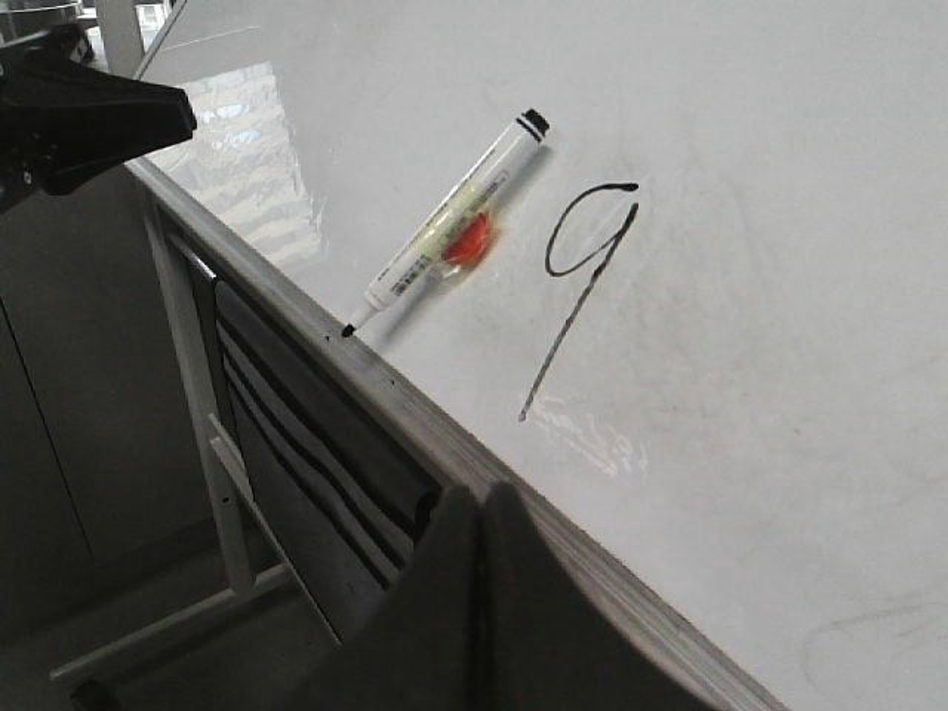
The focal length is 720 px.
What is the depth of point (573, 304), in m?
0.302
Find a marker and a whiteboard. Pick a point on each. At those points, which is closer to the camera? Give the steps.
Marker: at (465, 206), depth ~ 33.5 cm
Whiteboard: at (735, 422), depth ~ 24.3 cm
Depths: 24.3 < 33.5
Answer: whiteboard
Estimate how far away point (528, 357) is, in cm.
30.6
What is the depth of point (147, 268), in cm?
104.7
